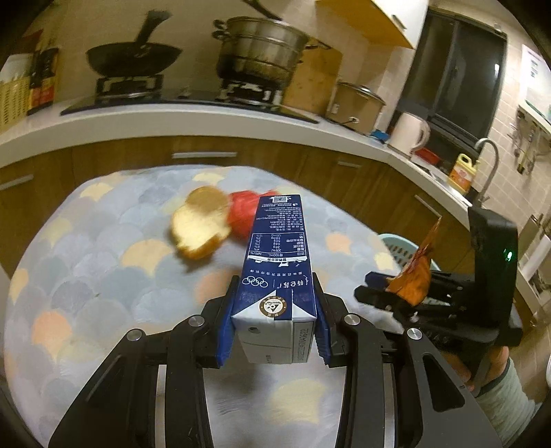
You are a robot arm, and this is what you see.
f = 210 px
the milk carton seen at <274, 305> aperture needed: 3.5 centimeters
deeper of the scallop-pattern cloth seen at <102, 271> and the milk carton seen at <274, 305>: the scallop-pattern cloth
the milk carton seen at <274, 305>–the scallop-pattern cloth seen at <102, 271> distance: 19.3 centimeters
